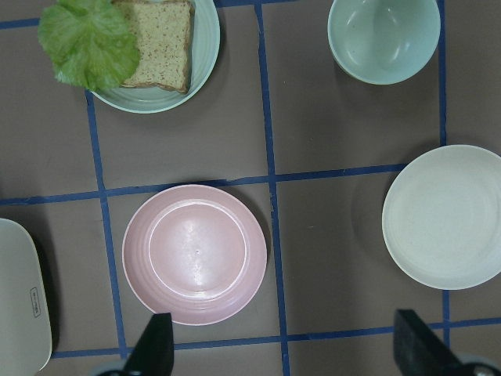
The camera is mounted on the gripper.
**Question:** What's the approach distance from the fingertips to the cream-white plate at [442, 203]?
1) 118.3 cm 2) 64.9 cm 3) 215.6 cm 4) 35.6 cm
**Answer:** 4

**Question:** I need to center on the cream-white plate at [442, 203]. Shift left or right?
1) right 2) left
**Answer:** 1

